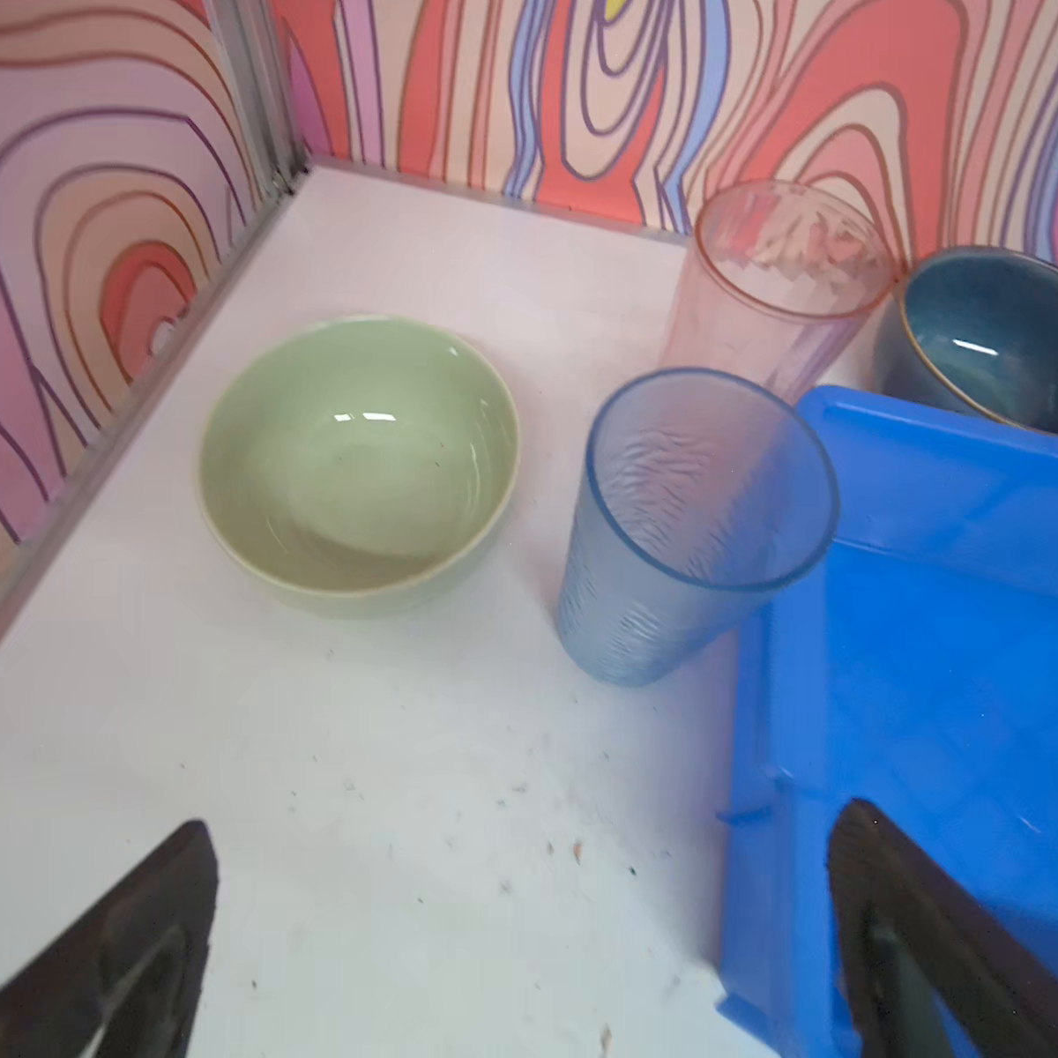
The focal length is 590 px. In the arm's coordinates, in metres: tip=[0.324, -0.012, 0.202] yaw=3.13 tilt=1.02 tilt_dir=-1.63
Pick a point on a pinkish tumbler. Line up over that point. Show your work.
Pinkish tumbler: at (773, 274)
Spot straight below the gripper: (452, 893)
Offset right in the image ≈ 0.152 m
Offset up in the image ≈ 0.243 m
Image right, in the arm's axes = (cos(yaw), sin(yaw)) = (cos(3.13), sin(3.13)) = (-1.000, 0.012)
Image up, in the arm's axes = (-sin(yaw), cos(yaw)) = (-0.012, -1.000)
Move = offset right × image right + offset up × image up = 0.152 × (-1.000, 0.012) + 0.243 × (-0.012, -1.000) = (-0.155, -0.241) m
New position = tip + move = (0.324, -0.012) + (-0.155, -0.241) = (0.169, -0.253) m
Length of the move = √((-0.155)² + (-0.241)²) = 0.287 m
Lined up before moving (within 0.02 m)? 0.287 ≥ 0.02, so no
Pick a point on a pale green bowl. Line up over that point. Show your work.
Pale green bowl: at (361, 468)
Spot straight below the gripper: (452, 893)
Offset right in the image ≈ -0.058 m
Offset up in the image ≈ 0.207 m
Image right, in the arm's axes = (cos(yaw), sin(yaw)) = (cos(3.13), sin(3.13)) = (-1.000, 0.012)
Image up, in the arm's axes = (-sin(yaw), cos(yaw)) = (-0.012, -1.000)
Move = offset right × image right + offset up × image up = -0.058 × (-1.000, 0.012) + 0.207 × (-0.012, -1.000) = (0.056, -0.208) m
New position = tip + move = (0.324, -0.012) + (0.056, -0.208) = (0.380, -0.220) m
Length of the move = √(0.056² + (-0.208)²) = 0.215 m
Lined up before moving (within 0.02 m)? 0.215 ≥ 0.02, so no
